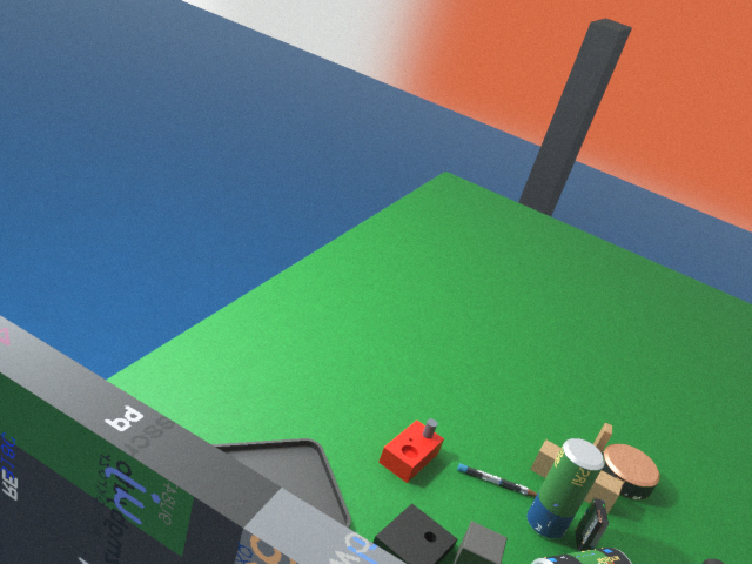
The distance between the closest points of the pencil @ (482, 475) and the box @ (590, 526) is 5.6 cm.
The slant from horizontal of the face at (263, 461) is 0 deg.
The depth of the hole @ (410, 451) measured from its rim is 0.8 cm.
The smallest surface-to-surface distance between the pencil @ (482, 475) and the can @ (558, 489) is 1.6 cm.
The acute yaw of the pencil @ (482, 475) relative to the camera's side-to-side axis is 12 deg.
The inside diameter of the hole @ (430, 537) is 1.6 cm.
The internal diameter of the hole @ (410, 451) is 2.4 cm.
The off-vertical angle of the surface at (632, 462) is 90 deg.
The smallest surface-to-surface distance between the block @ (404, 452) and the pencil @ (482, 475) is 3.3 cm.
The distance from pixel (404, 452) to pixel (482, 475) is 11.5 cm.
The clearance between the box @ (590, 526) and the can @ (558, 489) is 1.5 cm.
